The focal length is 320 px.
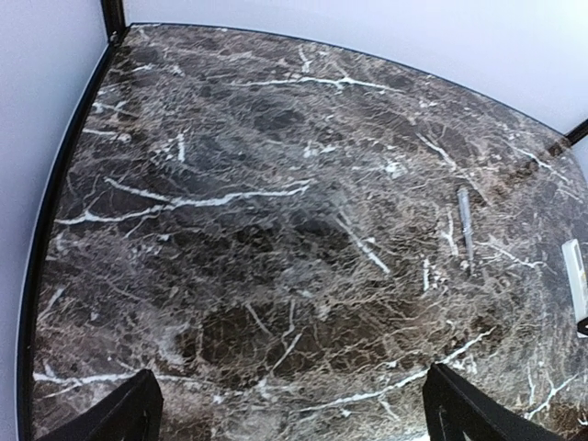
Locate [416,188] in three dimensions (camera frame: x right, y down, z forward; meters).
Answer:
(0.173, -0.044, 0.394)

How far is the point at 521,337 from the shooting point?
346mm

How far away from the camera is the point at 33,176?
0.275 m

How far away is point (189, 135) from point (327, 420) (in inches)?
13.36

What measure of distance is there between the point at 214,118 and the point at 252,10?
241mm

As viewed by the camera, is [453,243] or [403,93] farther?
[403,93]

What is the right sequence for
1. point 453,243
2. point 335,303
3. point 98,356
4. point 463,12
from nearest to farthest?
point 98,356, point 335,303, point 453,243, point 463,12

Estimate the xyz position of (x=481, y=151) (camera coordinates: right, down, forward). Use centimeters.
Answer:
(34.1, -12.3, 46.9)

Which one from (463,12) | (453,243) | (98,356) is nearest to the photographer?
(98,356)

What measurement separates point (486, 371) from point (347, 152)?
0.338 meters

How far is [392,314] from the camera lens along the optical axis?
318 millimetres

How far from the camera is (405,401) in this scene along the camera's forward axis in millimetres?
283

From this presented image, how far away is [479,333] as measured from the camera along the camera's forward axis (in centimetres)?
33.4

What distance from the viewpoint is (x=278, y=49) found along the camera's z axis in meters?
0.440

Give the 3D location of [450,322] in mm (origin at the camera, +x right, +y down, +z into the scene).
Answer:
(197, 121, 330)

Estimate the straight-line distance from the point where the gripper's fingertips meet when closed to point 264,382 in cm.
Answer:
19.8

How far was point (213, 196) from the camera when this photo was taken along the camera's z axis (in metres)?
0.324

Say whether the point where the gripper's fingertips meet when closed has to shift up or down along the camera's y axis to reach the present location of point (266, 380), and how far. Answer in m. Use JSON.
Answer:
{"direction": "down", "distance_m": 0.093}

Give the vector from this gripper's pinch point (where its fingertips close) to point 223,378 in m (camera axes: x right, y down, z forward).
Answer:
(-0.059, 0.088, 0.166)

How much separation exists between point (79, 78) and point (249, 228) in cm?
33.4

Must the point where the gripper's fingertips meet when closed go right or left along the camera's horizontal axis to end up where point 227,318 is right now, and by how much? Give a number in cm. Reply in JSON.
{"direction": "left", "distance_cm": 5.7}

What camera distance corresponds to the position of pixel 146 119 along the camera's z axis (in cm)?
34.2

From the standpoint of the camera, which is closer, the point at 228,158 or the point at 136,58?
the point at 228,158

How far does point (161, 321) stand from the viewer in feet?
0.870

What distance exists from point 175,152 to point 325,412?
0.316 meters

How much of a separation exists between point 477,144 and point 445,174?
0.132 m

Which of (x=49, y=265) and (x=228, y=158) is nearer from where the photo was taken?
(x=49, y=265)
